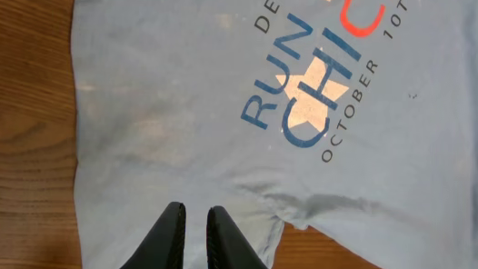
Is the fabric near (281, 67) within 4 cm of the gripper's line of approach? True or false?

False.

How far forward, along the gripper's axis, is the fabric near (281, 67) from the tips of the jaws? A rough figure will do.

About 20 cm.

